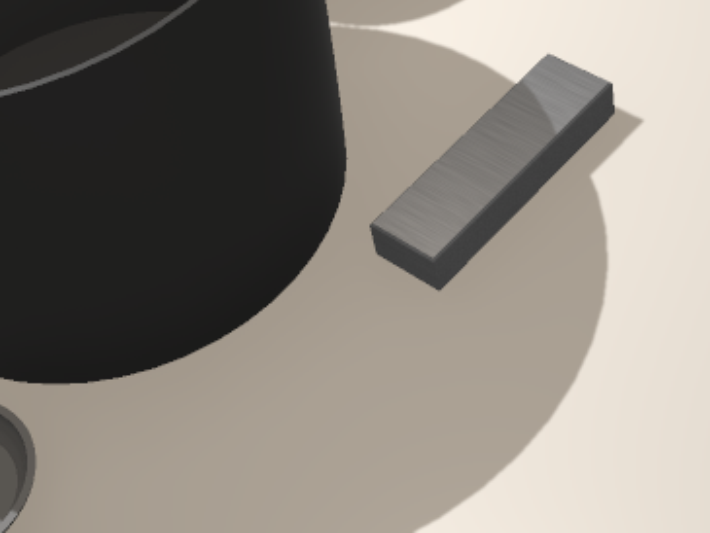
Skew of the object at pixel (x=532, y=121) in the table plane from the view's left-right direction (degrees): 48
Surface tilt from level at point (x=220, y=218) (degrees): 86
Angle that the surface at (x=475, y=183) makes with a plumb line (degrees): 90
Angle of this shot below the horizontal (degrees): 50
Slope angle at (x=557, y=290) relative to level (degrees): 0
